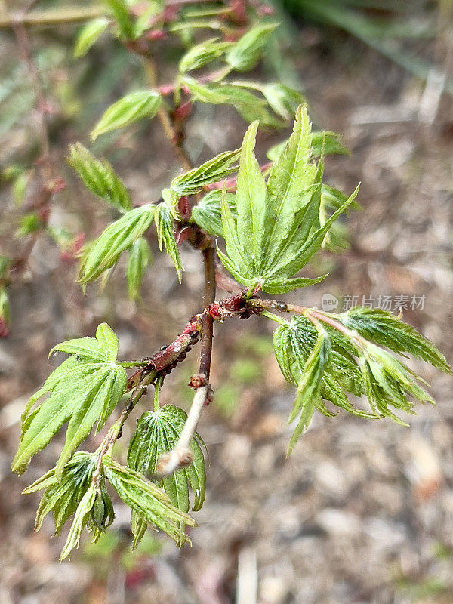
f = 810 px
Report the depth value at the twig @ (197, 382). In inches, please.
6.0
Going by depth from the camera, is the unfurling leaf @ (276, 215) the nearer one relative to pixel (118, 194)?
Yes
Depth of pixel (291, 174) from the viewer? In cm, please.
15.2
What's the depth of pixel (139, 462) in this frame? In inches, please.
6.4
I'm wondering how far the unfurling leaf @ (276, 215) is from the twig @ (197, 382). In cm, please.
3.5
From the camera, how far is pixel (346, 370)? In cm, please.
15.4
